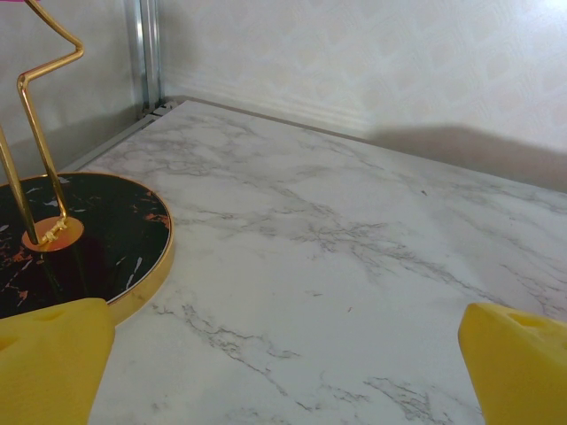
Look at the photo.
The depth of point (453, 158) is 47 cm.
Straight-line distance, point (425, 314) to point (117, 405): 20 cm.
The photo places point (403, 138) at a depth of 47 cm.
